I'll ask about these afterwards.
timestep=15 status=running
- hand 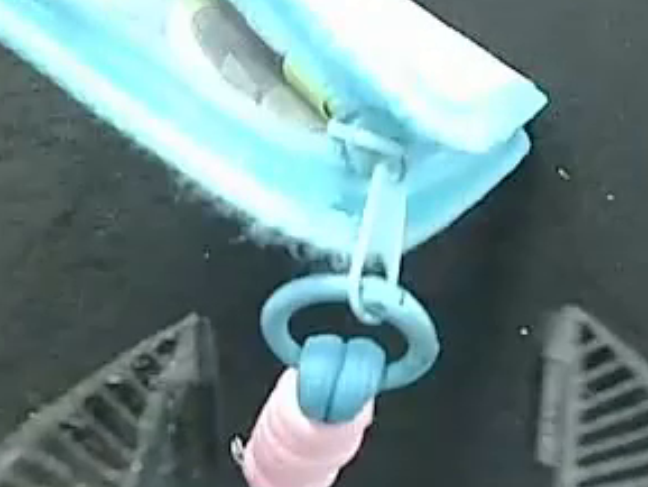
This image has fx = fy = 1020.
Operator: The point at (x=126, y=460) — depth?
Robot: About 104 mm.
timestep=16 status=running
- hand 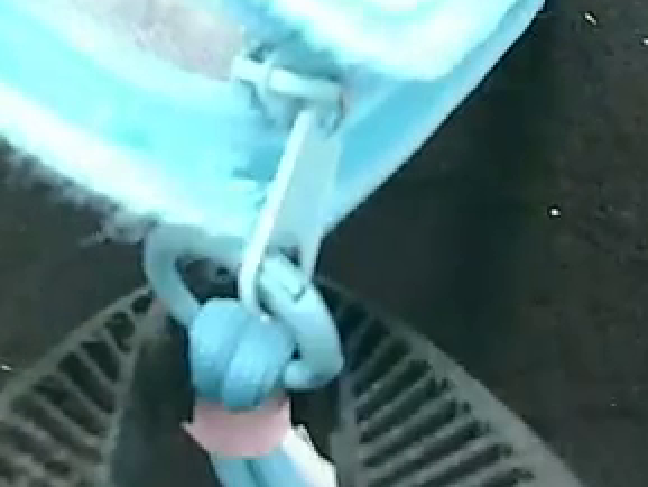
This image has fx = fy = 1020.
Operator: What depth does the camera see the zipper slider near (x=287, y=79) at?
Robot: About 107 mm.
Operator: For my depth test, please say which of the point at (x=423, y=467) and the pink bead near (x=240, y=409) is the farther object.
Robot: The pink bead near (x=240, y=409).
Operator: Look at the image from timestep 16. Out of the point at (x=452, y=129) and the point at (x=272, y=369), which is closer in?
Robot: The point at (x=272, y=369).
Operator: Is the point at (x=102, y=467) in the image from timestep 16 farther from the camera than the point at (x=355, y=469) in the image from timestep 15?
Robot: No.
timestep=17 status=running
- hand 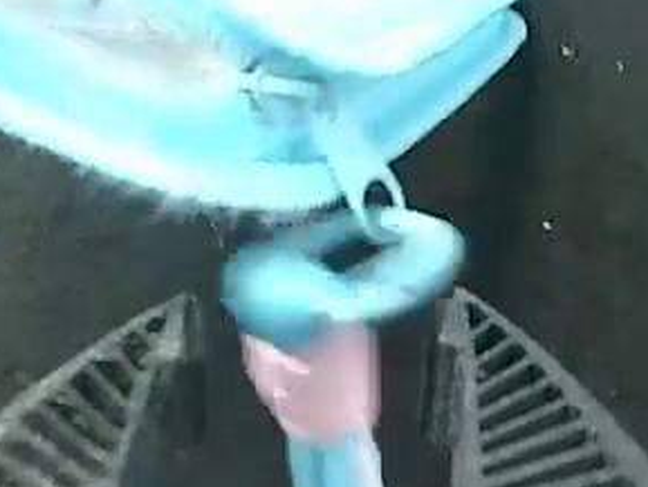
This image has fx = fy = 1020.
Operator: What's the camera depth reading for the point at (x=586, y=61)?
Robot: About 272 mm.
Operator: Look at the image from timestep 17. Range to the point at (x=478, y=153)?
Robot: About 259 mm.
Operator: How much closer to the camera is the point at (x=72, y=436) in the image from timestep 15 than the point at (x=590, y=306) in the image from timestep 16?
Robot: 112 mm.
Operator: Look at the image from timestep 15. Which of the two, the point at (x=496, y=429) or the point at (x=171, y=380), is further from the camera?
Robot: The point at (x=496, y=429).
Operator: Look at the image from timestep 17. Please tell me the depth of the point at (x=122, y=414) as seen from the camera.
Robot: About 111 mm.
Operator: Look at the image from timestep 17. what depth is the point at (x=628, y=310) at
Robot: About 232 mm.
